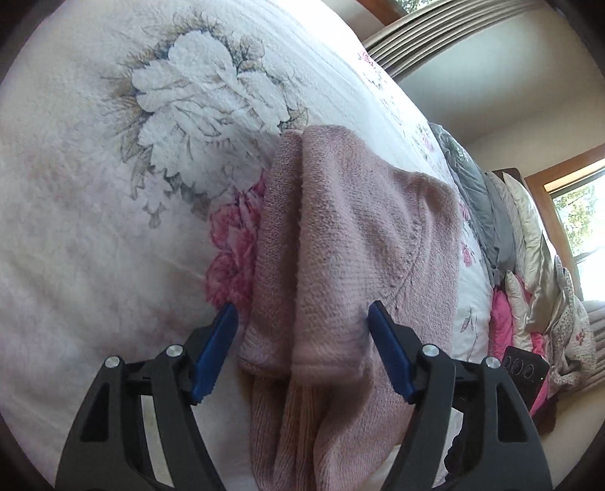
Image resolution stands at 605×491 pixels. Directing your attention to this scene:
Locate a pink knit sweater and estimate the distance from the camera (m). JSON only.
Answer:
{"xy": [340, 246], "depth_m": 0.114}

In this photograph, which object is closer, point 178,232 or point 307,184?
point 178,232

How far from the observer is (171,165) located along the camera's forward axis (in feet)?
0.349

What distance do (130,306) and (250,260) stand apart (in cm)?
7.6

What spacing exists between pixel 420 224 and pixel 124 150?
8.43 inches

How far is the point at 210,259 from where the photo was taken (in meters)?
0.118

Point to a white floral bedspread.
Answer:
(94,226)

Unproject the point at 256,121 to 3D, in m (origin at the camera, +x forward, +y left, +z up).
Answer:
(0.155, 0.036, 0.097)

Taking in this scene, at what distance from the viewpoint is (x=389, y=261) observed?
146mm

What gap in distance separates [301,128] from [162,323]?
18.6 cm

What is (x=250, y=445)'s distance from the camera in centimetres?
10.2

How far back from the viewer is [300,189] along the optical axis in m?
0.141

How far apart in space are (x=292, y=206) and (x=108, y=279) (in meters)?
0.110

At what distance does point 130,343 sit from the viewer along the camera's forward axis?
0.257 feet

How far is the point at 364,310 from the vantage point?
11.5cm

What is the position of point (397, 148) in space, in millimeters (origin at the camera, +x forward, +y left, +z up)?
(405, -186, 200)

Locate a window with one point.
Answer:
(578,211)

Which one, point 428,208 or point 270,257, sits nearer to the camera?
point 270,257

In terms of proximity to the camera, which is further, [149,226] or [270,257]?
[270,257]

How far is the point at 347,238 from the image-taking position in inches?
4.69
